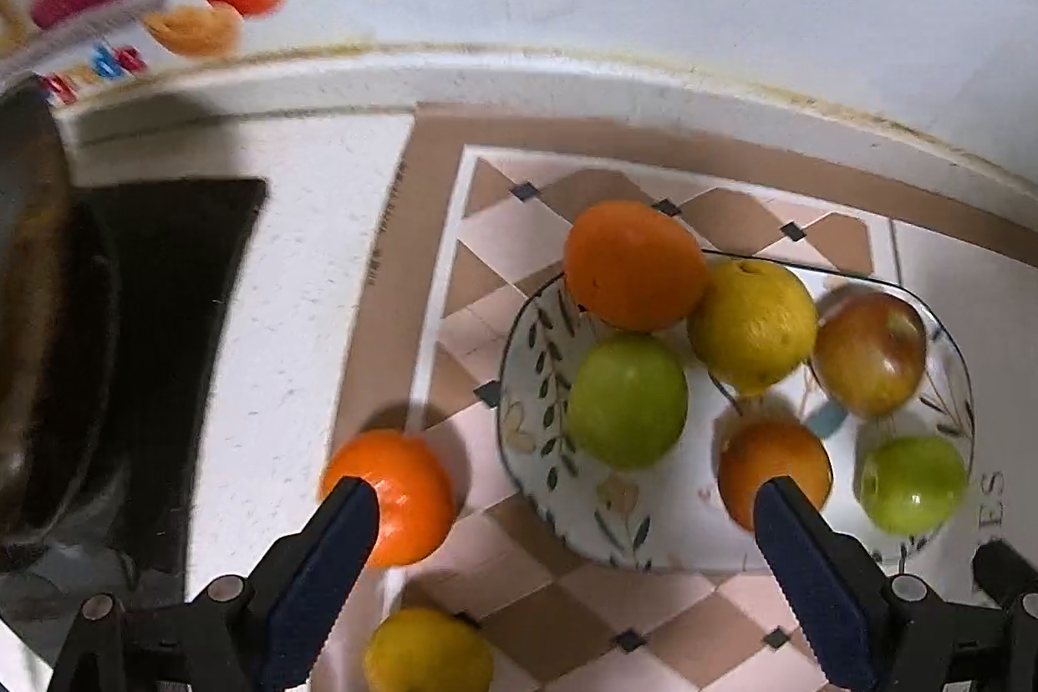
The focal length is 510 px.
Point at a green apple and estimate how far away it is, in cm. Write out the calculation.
Pixel: (627, 397)
Edge pixels: (612, 467), (645, 335)
Apparent span = √((645 − 612)² + (467 − 335)²) = 136 px
Actual span ≈ 5.6 cm
Depth = focal length × actual span / apparent span = 510 × 5.6 / 136 = 21.0 cm
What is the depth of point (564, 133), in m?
0.298
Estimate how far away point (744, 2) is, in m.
0.209
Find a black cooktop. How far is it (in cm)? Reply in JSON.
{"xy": [176, 235], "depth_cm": 26.9}
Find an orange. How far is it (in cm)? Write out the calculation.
Pixel: (636, 269)
Edge pixels: (570, 232), (697, 302)
Apparent span = √((697 − 570)² + (302 − 232)²) = 145 px
Actual span ≈ 6.0 cm
Depth = focal length × actual span / apparent span = 510 × 6.0 / 145 = 21.1 cm
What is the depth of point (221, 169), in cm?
28.8
